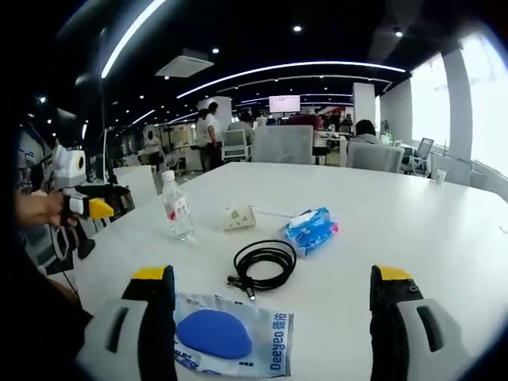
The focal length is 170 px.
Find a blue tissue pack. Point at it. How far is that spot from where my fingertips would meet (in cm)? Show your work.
Where the fingertips would meet: at (282, 262), depth ≈ 12.8 cm
Blue tissue pack: at (311, 230), depth ≈ 35.4 cm
Ahead = object depth - fingertip depth = 35.4 - 12.8 = 22.6 cm
Right of the fingertips ≈ 8.2 cm
Down from the fingertips ≈ 2.5 cm
Distance = √(ahead² + right² + down²) = √(22.6² + 8.2² + 2.5²) = 24.2 cm
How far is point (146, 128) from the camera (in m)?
4.532
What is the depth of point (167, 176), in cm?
34.3
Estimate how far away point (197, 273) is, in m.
0.294
